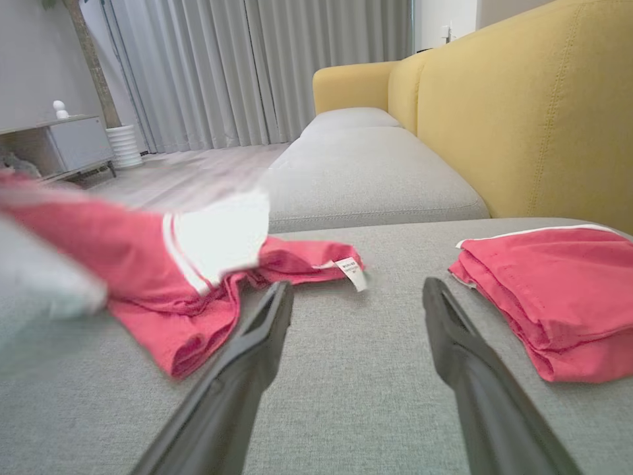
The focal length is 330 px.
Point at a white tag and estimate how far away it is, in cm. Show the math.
Position in the image: (348, 266)
Edge pixels: (343, 259), (366, 288)
Size in pixels = √((366 - 343)² + (288 - 259)²) = 37 px
True size ≈ 3.5 cm
Depth = focal length · true size / size in pixels = 330 · 3.5 / 37 = 31.2 cm
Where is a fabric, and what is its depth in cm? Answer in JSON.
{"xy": [377, 180], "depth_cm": 69.6}
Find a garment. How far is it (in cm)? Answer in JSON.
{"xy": [612, 317], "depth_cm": 21.0}
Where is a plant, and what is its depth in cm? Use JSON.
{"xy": [102, 83], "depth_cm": 260.1}
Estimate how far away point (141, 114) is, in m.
3.299
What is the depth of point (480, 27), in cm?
146.2
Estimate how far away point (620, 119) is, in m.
0.483
